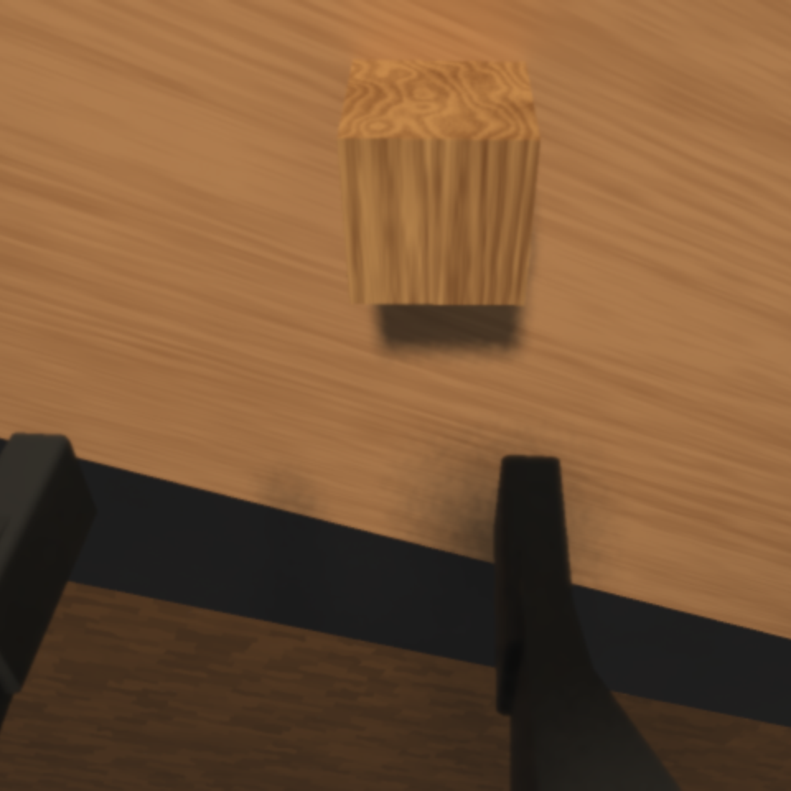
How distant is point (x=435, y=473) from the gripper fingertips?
0.170 m
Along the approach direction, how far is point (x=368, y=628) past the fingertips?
0.115 m
